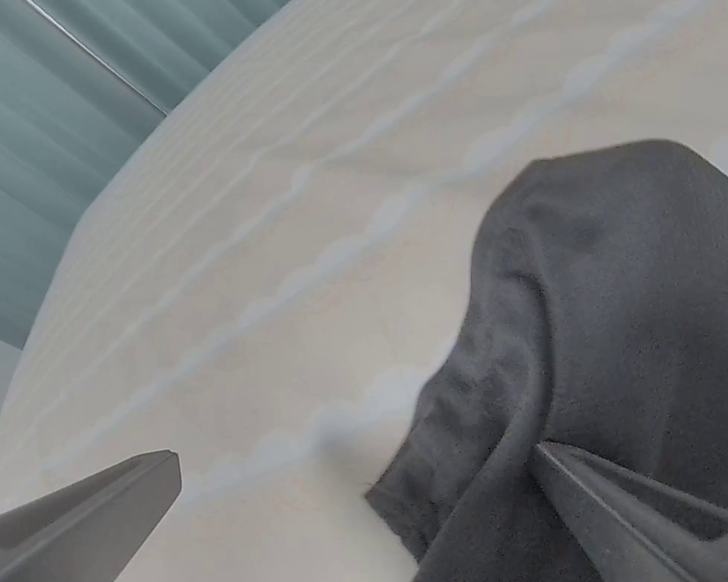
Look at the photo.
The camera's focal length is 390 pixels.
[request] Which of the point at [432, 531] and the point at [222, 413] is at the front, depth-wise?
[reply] The point at [432, 531] is the nearer one.
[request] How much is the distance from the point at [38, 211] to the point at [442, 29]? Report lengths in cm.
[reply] My estimate is 169.8 cm.
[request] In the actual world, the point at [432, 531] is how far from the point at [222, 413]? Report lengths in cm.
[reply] The distance is about 11.4 cm.
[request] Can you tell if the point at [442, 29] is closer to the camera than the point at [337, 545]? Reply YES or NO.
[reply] NO
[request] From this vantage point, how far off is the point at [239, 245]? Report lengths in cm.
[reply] Roughly 24.2 cm from the viewpoint.
